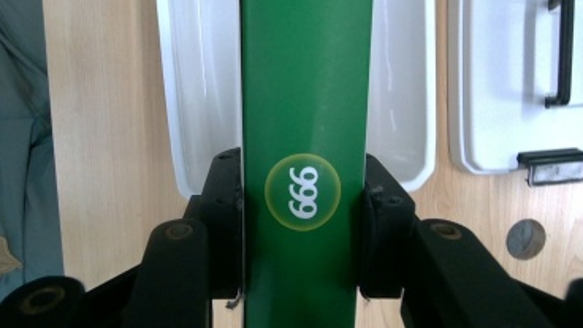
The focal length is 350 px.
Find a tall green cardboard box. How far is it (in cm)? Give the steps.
Position in the image: (306, 127)
Opposite edges: (244, 158), (363, 158)
Apparent size = 363 − 244 = 119 px
Physical size ≈ 2.7 cm
Depth = focal length × physical size ÷ apparent size = 350 × 2.7 ÷ 119 = 7.9 cm
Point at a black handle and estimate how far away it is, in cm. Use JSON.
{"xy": [566, 48], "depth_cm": 30.4}
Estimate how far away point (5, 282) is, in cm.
42.6
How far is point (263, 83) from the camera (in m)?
0.075
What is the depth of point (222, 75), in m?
0.342
